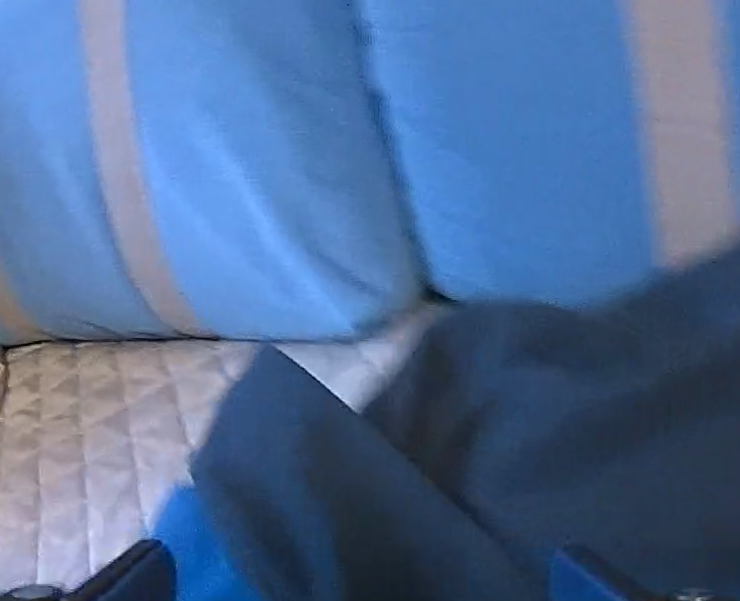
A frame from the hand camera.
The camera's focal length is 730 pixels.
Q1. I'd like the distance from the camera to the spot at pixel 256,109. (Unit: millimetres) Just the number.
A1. 467

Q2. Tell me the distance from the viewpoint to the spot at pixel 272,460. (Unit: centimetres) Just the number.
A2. 32.8

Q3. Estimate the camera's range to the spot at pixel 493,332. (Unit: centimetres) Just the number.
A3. 33.0

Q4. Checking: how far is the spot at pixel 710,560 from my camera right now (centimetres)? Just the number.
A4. 22.8

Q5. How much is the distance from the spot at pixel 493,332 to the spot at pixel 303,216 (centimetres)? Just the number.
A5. 18.7

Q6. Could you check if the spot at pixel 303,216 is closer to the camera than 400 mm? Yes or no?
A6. No.

